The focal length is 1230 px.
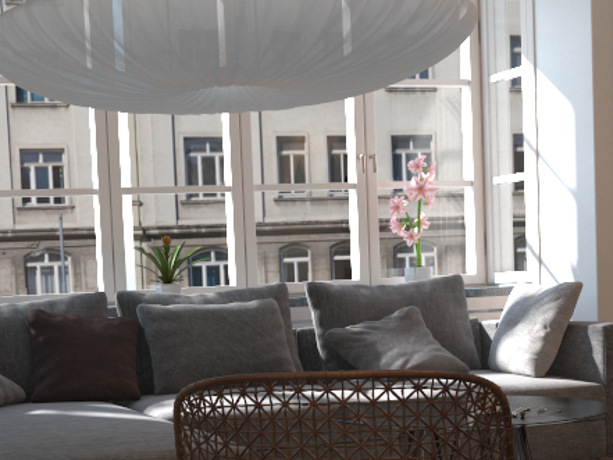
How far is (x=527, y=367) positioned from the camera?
5346mm

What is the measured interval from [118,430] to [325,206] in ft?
171

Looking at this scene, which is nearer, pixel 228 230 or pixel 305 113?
pixel 228 230

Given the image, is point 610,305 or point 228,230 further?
point 228,230

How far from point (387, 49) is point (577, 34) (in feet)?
9.47

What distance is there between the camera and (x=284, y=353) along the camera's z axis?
5.37 m

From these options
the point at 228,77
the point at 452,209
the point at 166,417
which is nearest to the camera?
the point at 228,77

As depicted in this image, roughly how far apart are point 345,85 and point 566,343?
88.2 inches

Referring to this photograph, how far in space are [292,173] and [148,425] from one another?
52.2 metres

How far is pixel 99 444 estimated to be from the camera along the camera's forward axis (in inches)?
140

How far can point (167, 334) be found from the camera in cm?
522

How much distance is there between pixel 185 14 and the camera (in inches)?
122

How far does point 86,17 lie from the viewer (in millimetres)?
3136

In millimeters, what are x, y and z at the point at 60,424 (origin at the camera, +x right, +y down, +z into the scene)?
(-828, 652, 4053)

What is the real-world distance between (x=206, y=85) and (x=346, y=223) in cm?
5221

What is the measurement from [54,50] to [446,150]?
52.9 metres

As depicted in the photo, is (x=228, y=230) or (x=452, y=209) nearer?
(x=228, y=230)

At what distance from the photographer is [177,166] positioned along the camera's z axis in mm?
56555

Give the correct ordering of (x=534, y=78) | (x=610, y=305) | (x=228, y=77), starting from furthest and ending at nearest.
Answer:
(x=534, y=78), (x=610, y=305), (x=228, y=77)

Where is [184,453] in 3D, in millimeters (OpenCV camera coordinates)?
(-249, 456, 2475)

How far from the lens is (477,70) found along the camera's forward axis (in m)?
6.82

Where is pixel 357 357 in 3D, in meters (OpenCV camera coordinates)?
(0.23, 0.57, 5.47)

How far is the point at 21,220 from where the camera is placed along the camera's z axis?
58.9m
